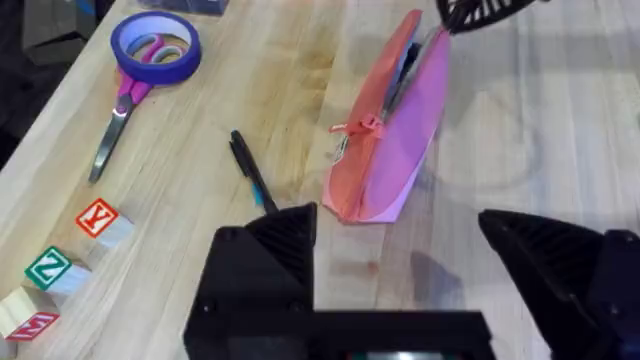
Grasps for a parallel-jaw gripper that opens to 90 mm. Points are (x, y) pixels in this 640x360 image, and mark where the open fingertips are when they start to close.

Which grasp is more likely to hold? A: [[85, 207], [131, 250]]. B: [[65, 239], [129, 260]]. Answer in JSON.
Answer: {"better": "A", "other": "slips"}

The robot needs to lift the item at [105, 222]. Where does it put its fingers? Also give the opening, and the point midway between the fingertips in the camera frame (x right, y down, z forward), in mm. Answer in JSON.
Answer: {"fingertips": [[90, 243], [129, 209]], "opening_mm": 45, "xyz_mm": [-199, 41, 350]}

